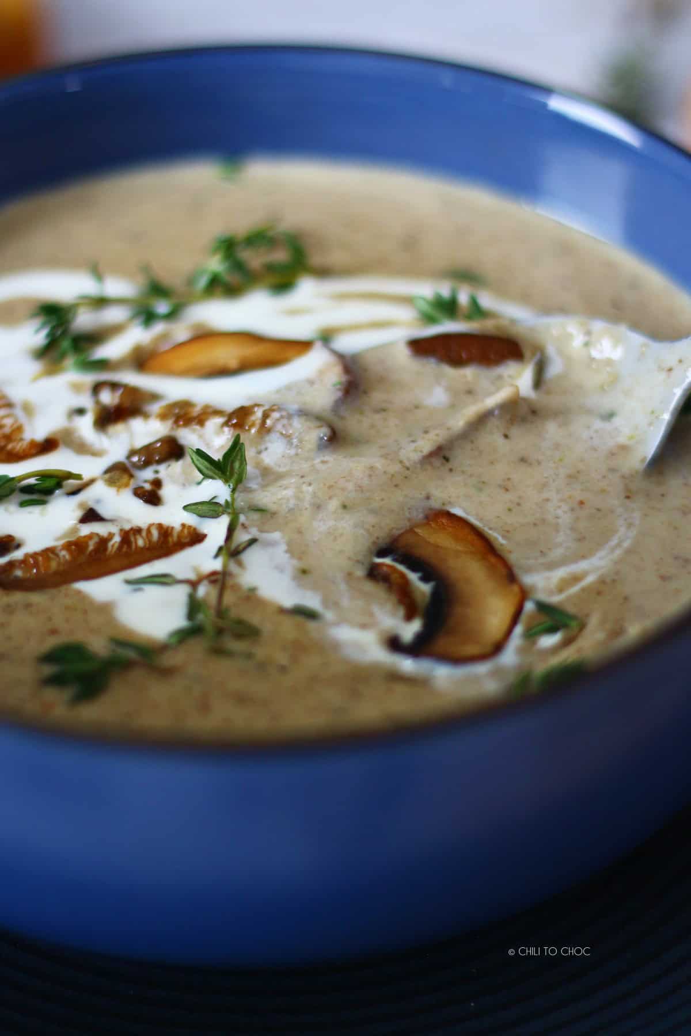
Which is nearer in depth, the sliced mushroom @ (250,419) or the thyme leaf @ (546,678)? The thyme leaf
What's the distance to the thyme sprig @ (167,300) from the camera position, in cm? 39.5 cm
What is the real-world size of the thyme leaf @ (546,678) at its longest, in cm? 1.3 cm
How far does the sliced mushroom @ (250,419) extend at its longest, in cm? 3.4 cm
